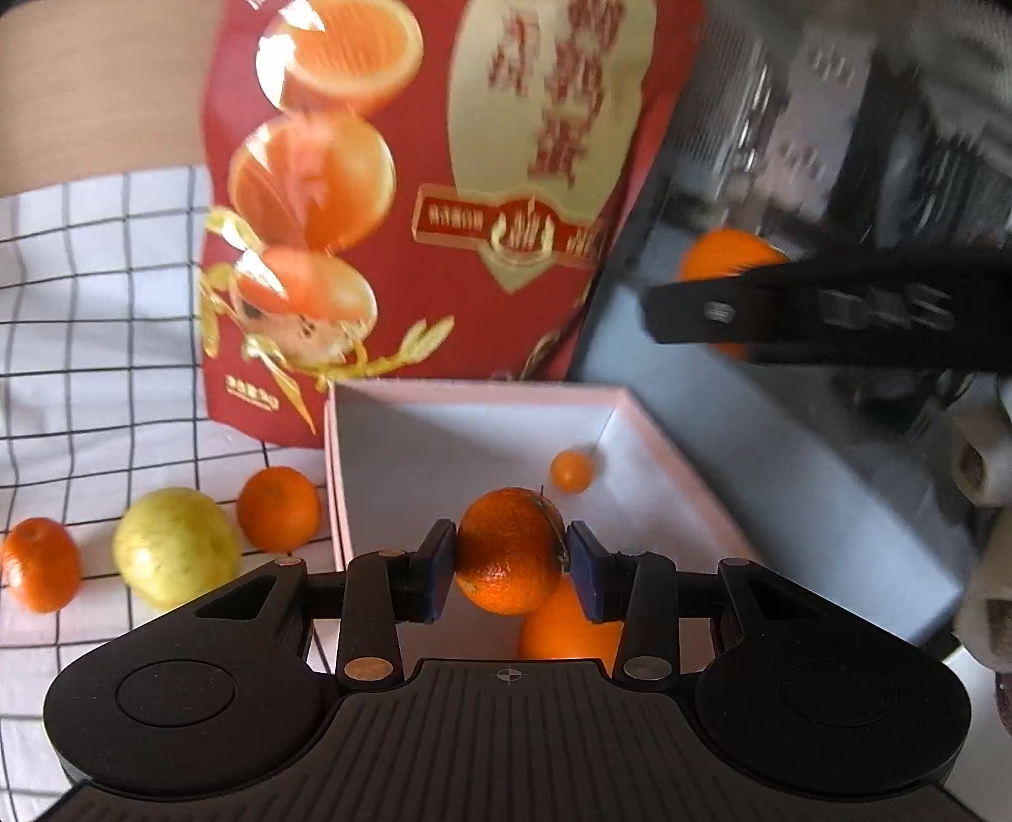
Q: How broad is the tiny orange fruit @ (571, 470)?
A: ~3.0 cm
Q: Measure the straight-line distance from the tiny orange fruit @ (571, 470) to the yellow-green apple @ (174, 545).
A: ~23.7 cm
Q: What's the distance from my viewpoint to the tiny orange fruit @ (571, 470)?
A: ~30.9 cm
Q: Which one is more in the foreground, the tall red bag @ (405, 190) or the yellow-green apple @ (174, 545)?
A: The yellow-green apple
